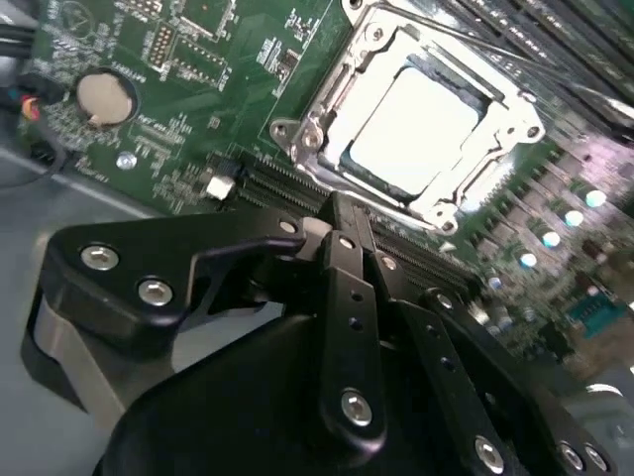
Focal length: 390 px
In which direction, right or left, would the cpu travel across the frame if it were taken away from the middle?
Right.
Drawing a vertical line through the cpu, how many of the coin battery near (104, 96) and the cpu lie strictly to its right in the picture: none or one?
None.
Is the coin battery near (104, 96) farther from the right or left edge of the photo?
Right.
